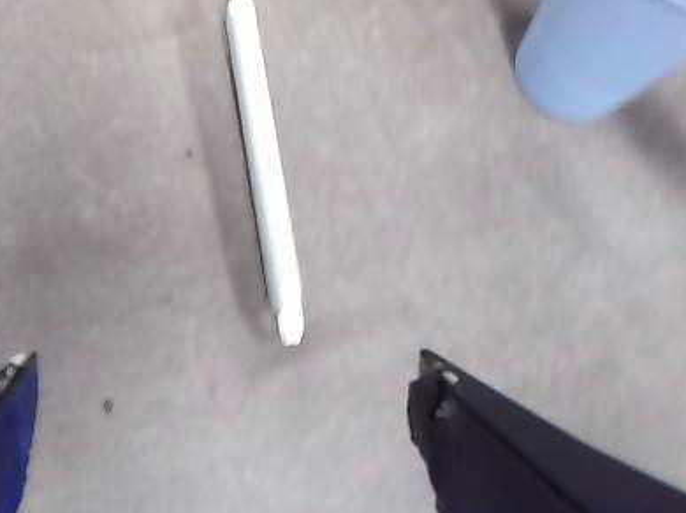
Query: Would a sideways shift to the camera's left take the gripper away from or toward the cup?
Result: away from
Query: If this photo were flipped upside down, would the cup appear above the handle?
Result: no
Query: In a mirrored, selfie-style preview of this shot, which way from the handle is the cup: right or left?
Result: left
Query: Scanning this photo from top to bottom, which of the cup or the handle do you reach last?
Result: the handle
